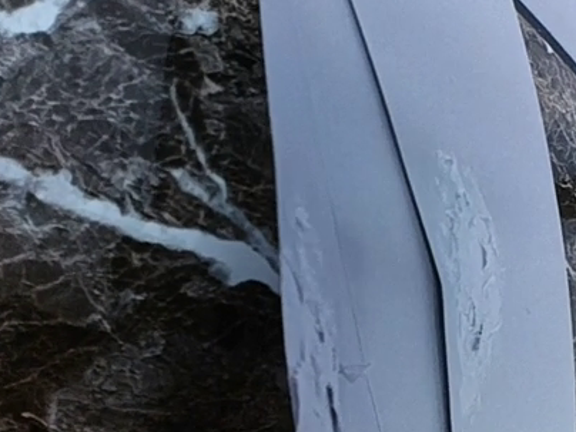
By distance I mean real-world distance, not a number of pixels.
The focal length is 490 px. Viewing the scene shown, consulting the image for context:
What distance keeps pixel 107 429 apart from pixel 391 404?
7.3 centimetres

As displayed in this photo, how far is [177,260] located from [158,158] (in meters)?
0.02

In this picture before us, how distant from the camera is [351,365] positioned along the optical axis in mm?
115

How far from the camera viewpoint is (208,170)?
0.10 metres

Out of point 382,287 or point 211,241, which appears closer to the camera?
point 211,241

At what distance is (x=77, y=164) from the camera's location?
0.09m

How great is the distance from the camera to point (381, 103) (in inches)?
5.00

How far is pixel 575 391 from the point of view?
185mm

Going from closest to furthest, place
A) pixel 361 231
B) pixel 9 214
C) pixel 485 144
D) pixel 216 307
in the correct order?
pixel 9 214 → pixel 216 307 → pixel 361 231 → pixel 485 144

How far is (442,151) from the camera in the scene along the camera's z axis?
0.14 meters

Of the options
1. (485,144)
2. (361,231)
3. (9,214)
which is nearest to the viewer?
(9,214)

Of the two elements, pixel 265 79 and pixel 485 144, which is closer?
pixel 265 79

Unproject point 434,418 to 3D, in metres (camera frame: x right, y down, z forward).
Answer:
(0.042, 0.059, 0.130)

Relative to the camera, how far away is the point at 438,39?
0.14 m

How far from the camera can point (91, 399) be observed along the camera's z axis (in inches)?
3.32

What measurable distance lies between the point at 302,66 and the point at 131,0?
4.4cm

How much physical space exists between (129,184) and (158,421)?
0.05 meters

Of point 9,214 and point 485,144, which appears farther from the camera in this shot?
point 485,144

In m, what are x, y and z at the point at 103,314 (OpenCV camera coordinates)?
(-0.035, 0.018, 0.087)

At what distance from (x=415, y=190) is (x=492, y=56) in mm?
69

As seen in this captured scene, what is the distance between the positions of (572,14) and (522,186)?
12.1 cm

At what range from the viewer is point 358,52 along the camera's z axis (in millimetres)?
124

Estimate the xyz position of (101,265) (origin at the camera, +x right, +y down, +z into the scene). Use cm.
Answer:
(-3.5, 0.9, 8.8)
